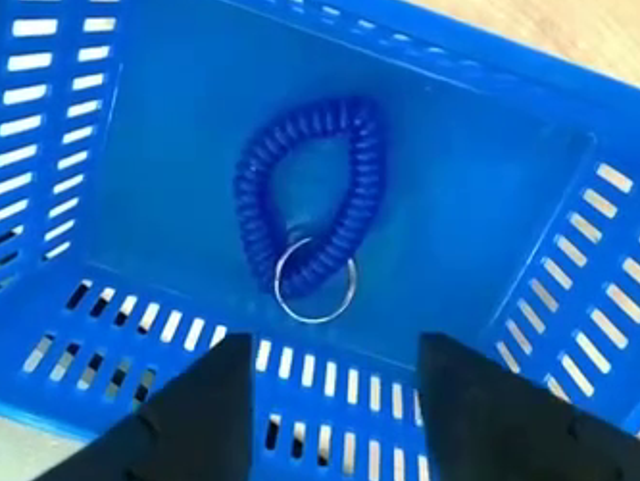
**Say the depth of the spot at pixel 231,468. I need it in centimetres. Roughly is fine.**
8

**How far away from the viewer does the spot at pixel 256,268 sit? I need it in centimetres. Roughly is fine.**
18

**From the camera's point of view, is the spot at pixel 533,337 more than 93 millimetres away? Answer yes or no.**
Yes

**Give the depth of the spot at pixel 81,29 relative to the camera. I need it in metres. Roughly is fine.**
0.14

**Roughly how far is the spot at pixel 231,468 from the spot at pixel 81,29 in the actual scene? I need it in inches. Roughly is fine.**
4

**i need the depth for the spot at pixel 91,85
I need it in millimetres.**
154

